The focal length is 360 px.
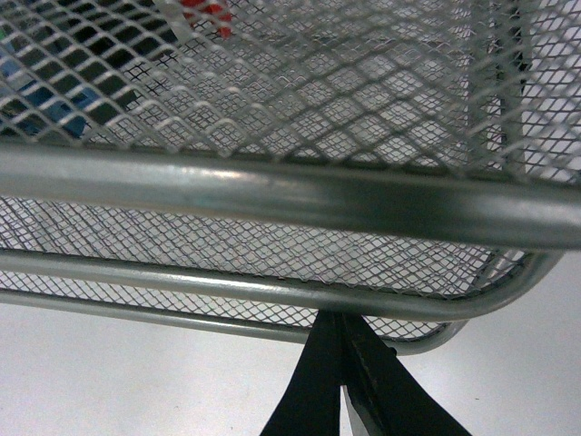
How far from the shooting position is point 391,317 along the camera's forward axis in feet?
0.283

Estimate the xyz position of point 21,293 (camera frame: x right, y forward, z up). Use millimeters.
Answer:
(-96, 128, -25)

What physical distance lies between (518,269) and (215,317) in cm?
8.5

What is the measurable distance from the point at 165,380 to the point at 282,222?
160 millimetres

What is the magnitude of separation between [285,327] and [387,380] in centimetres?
4.6

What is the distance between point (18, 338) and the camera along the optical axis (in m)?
0.208

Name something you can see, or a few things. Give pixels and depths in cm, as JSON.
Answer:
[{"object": "rack", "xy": [300, 195], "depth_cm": 7.0}]

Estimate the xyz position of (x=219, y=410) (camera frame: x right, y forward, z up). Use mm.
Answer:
(-37, 185, -97)

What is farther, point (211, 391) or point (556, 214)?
point (211, 391)

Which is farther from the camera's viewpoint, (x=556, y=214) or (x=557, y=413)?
(x=557, y=413)

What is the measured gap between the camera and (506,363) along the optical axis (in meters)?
0.168

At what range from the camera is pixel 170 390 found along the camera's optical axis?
19.1 centimetres

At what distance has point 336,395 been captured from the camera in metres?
0.065

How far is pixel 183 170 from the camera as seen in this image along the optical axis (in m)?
0.072

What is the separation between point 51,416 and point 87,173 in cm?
19.4

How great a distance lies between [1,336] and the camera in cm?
20.8

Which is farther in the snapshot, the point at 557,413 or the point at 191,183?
the point at 557,413

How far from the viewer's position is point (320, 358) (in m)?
0.073
